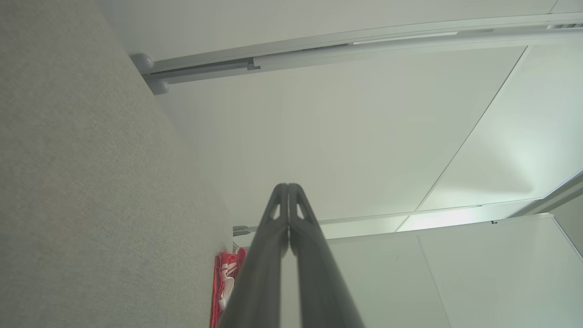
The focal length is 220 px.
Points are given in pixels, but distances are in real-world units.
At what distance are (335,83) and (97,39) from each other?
18.70 inches

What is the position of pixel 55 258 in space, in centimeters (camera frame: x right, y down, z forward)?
(-18.0, 6.4, 16.1)

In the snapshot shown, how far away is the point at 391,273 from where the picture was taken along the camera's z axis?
3.060ft

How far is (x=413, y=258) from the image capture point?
970 mm

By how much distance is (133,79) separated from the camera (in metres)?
0.29

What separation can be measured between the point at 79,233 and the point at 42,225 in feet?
0.10

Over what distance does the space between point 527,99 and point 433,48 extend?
37.6cm

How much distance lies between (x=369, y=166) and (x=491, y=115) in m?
0.38

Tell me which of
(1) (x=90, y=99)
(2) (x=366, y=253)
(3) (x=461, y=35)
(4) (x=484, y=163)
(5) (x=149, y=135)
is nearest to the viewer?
(1) (x=90, y=99)

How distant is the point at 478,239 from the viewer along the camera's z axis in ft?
3.32

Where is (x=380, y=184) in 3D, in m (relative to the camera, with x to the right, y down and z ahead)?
(0.341, 0.034, 0.849)

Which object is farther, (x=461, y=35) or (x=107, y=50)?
(x=461, y=35)

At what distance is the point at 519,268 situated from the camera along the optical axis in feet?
3.07

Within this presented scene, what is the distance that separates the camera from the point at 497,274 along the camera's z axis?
3.018ft

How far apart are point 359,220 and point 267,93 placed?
727 millimetres

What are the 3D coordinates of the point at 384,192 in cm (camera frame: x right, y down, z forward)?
(37.0, 6.6, 88.4)

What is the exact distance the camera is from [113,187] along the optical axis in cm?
22.9

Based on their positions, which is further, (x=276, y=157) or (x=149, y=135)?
(x=276, y=157)

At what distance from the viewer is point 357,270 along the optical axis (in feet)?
3.12

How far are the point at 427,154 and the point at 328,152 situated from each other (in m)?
0.34

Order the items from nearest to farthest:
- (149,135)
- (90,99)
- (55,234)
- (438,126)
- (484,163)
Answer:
(55,234)
(90,99)
(149,135)
(438,126)
(484,163)

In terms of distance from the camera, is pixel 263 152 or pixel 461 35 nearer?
pixel 461 35

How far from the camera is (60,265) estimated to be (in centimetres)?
16.4
